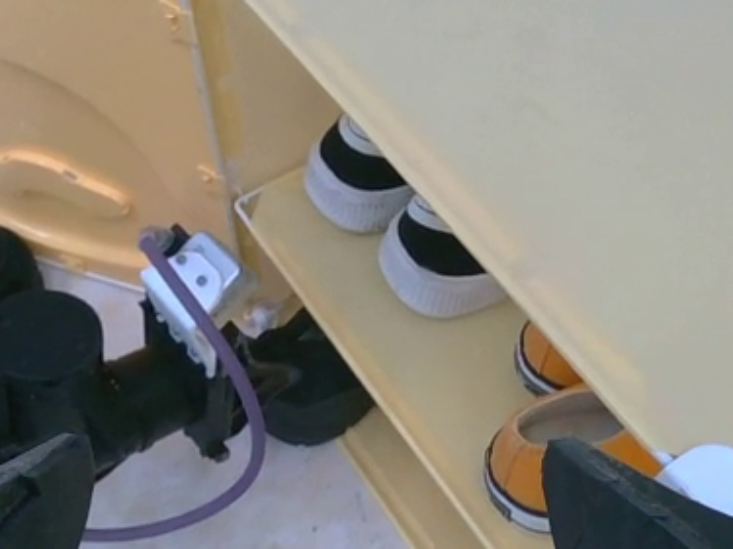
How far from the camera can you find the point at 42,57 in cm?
48.3

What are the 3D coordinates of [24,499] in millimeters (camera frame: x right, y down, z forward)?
(-52, 34, 112)

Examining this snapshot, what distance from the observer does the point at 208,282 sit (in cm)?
41.1

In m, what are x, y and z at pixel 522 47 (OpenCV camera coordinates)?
(0.065, -0.094, 0.332)

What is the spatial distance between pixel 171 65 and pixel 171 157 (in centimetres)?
8.4

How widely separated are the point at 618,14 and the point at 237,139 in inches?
9.67

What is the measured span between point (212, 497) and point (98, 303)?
0.703 ft

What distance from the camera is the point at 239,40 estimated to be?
0.438 metres

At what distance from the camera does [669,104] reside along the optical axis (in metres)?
0.313

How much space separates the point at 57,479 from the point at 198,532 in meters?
0.466

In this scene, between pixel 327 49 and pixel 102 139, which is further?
pixel 102 139

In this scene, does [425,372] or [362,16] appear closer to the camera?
[362,16]

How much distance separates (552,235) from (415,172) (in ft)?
0.183

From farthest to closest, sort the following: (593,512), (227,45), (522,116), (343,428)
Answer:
(343,428) > (227,45) > (522,116) > (593,512)

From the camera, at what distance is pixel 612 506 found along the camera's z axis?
11.2 centimetres

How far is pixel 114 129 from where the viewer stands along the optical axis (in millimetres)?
524

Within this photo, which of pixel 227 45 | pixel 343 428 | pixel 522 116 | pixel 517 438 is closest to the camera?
pixel 522 116

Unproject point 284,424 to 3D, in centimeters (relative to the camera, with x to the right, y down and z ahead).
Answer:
(-6.1, 11.2, 55.9)

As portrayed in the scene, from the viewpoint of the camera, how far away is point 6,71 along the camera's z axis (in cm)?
51.1

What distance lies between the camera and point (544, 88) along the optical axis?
0.318 meters

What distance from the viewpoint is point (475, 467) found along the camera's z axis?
1.414ft

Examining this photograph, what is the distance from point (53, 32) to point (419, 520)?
1.355 ft
